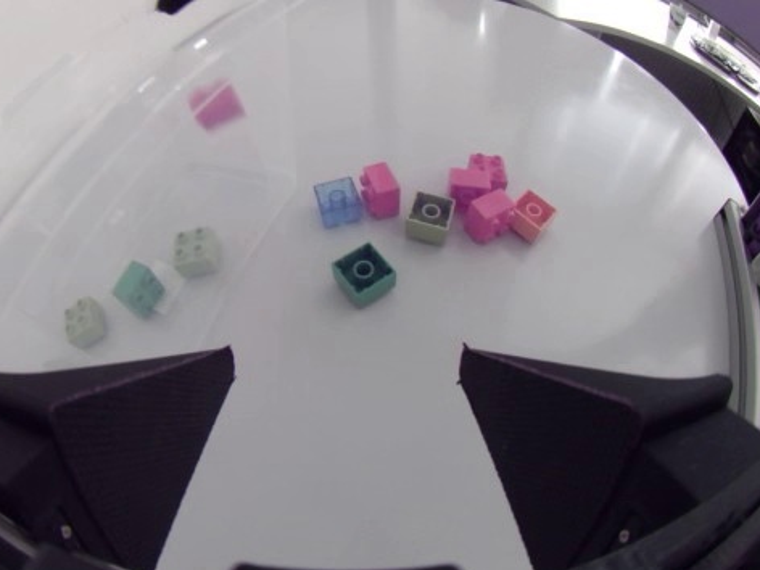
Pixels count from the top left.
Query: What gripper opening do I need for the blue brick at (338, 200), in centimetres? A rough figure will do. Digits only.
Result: 3
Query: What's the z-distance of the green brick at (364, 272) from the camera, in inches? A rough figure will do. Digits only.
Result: 10
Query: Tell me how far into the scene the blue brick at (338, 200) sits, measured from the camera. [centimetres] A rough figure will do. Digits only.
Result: 28
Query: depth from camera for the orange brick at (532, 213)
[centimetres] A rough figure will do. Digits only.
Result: 27
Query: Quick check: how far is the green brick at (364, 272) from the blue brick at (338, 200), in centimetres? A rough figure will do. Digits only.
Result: 6
